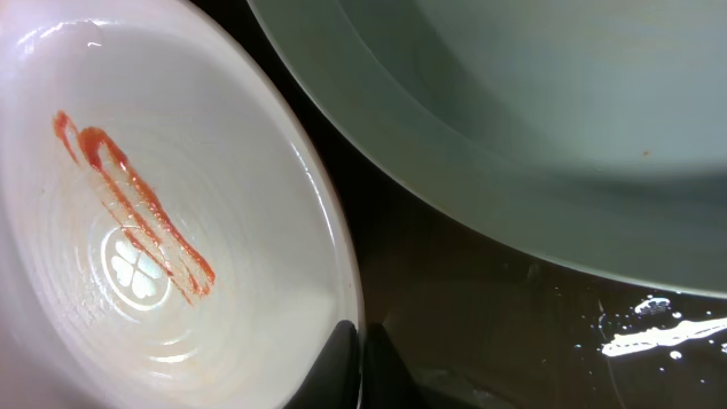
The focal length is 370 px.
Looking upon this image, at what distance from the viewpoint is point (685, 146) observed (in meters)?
0.076

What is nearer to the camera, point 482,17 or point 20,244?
point 482,17

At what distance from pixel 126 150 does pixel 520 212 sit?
0.410 feet

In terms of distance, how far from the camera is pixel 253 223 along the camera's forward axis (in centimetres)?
11.6

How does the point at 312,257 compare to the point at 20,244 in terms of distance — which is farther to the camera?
the point at 20,244

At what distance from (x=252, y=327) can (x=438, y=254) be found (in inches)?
2.70

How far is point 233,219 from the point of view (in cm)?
11.8

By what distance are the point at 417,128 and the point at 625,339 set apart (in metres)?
0.076

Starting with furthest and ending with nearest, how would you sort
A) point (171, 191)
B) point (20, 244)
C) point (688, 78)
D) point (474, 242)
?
point (20, 244) → point (171, 191) → point (474, 242) → point (688, 78)

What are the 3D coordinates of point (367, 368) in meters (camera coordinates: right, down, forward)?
(0.001, 0.031, 0.070)

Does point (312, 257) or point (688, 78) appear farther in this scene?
point (312, 257)

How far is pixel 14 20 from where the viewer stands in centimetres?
12.4

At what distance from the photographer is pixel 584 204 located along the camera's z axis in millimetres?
81

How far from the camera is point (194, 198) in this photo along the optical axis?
0.121 metres

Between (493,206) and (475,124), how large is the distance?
0.021m

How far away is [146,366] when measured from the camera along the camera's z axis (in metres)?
0.151

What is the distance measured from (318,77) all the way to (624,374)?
109 millimetres

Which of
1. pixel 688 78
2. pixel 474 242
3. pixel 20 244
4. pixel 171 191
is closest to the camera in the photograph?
pixel 688 78

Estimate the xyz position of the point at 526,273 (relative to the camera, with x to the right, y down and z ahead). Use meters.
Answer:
(0.043, 0.018, 0.099)

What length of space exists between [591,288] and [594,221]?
0.026m

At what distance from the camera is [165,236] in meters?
0.130

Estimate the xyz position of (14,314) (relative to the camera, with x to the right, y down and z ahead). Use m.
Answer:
(-0.155, 0.049, 0.162)

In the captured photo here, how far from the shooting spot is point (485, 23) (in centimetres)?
8.2
